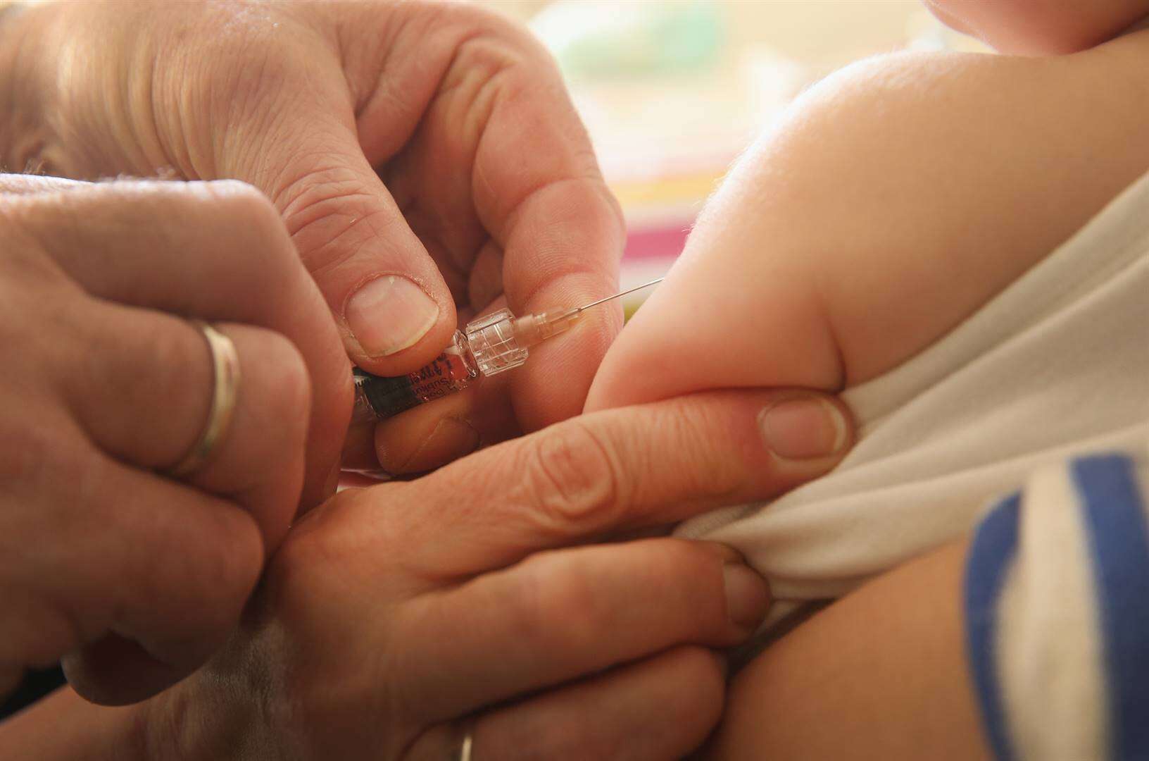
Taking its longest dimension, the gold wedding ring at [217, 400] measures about 2 cm.
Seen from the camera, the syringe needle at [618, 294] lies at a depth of 20 cm.
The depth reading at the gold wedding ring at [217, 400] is 14 cm.
